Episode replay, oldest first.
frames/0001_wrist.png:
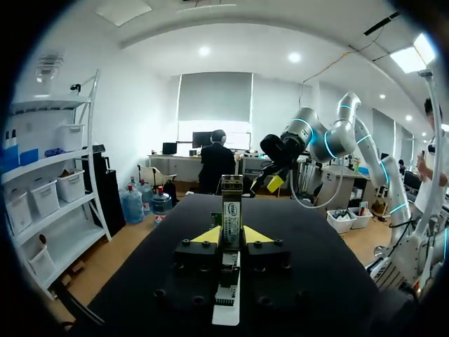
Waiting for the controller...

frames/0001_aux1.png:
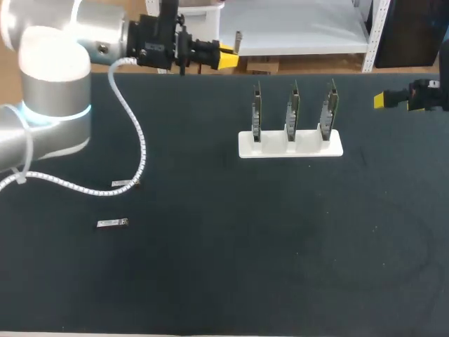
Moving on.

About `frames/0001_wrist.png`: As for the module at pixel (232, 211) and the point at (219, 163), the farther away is the point at (219, 163).
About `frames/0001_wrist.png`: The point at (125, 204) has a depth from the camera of 4.8 feet.
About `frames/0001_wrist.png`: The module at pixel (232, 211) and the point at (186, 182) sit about 11.3 feet from each other.
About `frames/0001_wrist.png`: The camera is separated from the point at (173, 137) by 10.4 feet.
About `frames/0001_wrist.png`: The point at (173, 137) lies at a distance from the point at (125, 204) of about 6.9 feet.
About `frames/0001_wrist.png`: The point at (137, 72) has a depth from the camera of 5.8 feet.
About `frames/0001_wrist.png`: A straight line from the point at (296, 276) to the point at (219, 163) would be 5.7 feet long.
